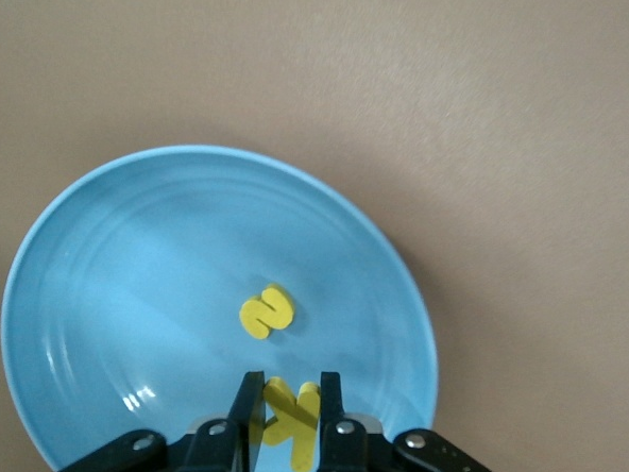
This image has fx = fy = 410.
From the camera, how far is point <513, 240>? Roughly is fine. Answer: It's about 18 cm away.
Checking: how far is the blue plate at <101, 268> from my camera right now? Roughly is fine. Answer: It's roughly 19 cm from the lens.
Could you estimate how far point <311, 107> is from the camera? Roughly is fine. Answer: Close to 18 cm.
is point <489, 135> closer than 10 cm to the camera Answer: No
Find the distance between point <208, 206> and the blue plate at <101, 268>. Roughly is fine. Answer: Somewhere around 6 cm.
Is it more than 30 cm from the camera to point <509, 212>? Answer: No
